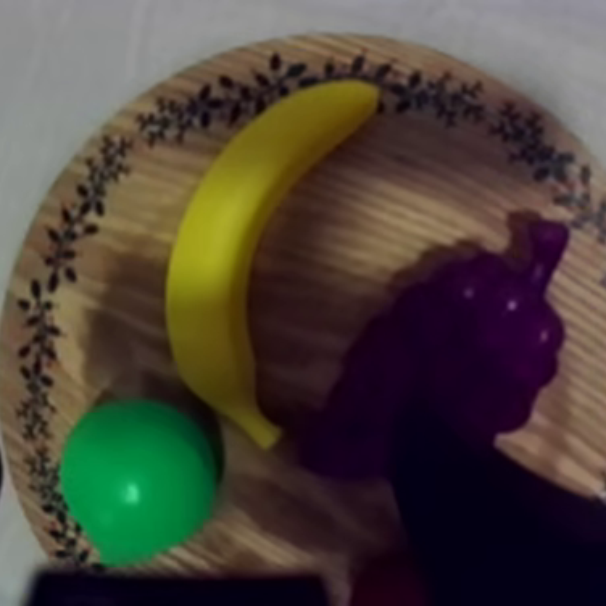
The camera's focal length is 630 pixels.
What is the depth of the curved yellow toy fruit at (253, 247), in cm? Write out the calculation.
True size ≈ 12.7 cm
Edges: (208, 403), (299, 92)
Size in pixels = √((299 - 208)² + (403 - 92)²) = 324 px
Depth = focal length × true size / size in pixels = 630 × 12.7 / 324 = 24.7 cm
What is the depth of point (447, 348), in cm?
19.9
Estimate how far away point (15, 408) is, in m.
0.29
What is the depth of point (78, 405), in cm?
28.9
